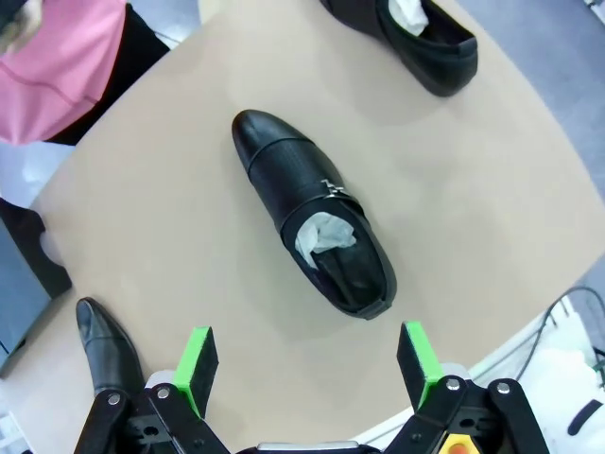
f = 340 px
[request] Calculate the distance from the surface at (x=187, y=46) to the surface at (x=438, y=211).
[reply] roughly 41.5cm
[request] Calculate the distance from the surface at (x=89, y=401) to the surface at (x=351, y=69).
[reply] roughly 67.0cm
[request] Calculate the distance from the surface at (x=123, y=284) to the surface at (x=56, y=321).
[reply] roughly 19.3cm
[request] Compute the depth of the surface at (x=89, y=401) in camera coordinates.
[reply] roughly 47.2cm
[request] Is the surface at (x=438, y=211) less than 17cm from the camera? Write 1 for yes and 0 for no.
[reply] 0
